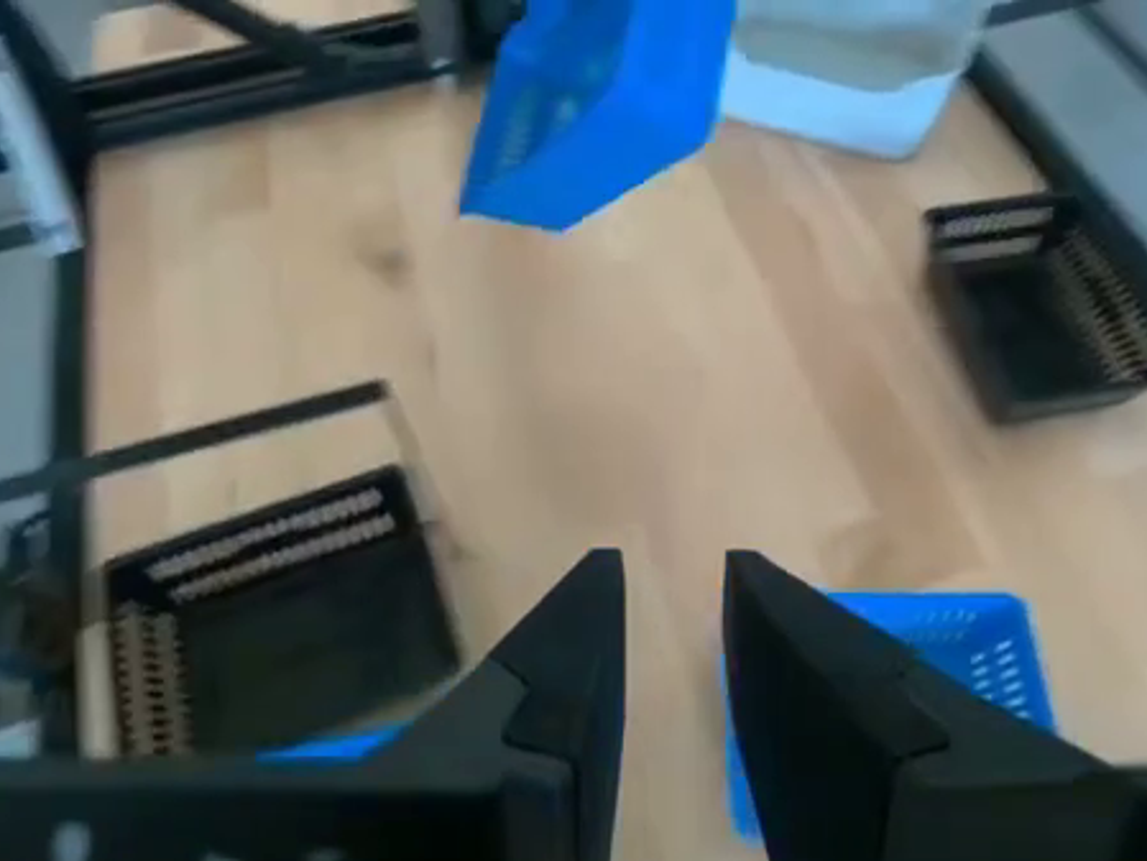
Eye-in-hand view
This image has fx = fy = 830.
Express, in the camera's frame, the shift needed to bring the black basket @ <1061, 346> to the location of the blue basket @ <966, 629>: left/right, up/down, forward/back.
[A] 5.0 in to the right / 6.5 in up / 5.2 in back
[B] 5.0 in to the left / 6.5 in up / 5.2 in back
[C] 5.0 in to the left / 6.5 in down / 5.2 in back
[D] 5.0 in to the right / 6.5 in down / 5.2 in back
[C] 5.0 in to the left / 6.5 in down / 5.2 in back
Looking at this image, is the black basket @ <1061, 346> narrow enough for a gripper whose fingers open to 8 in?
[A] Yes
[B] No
[A] Yes
